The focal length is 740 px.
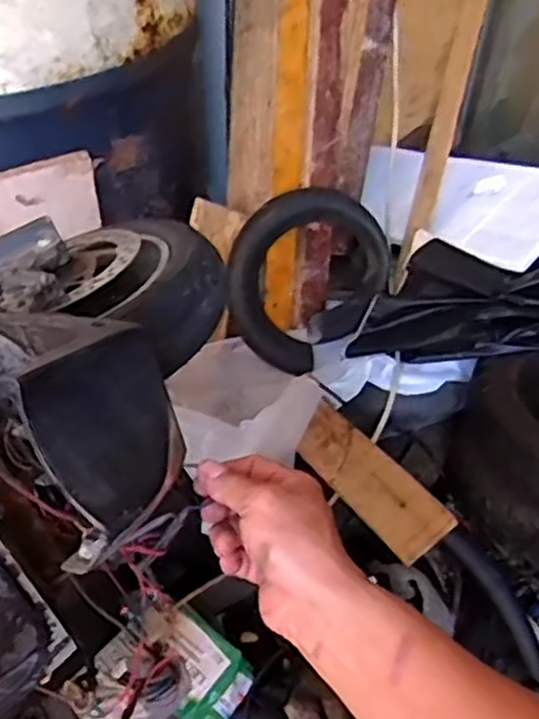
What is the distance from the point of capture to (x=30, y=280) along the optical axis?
0.513 meters

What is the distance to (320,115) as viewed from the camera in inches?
40.27

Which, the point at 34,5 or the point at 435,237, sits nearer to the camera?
the point at 34,5

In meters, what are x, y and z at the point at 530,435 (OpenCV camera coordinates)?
(0.290, 0.087, 0.876)

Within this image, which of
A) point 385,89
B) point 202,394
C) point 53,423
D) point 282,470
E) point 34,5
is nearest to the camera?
point 53,423

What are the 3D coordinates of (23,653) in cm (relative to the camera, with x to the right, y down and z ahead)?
(-13.6, 16.3, 39.4)

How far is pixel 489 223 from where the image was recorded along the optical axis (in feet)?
3.327

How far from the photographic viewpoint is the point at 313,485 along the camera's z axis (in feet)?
1.663

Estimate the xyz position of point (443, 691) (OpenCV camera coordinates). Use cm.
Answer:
(9.5, 18.4, 41.7)

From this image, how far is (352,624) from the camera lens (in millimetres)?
436

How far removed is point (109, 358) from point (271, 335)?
0.639m

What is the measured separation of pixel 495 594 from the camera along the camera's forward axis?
920 millimetres

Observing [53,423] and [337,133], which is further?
[337,133]

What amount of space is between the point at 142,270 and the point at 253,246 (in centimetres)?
36.2

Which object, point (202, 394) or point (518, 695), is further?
point (202, 394)

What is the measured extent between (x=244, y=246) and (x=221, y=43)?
339mm

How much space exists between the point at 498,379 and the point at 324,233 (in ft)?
0.968

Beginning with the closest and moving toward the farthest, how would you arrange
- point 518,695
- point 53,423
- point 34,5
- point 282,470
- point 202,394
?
point 53,423 < point 518,695 < point 282,470 < point 34,5 < point 202,394

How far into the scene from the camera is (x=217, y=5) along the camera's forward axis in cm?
106.1

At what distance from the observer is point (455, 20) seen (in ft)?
3.533

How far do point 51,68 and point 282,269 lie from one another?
39.0 cm

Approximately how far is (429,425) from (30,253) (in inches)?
24.25

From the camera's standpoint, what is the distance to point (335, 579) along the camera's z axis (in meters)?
0.444
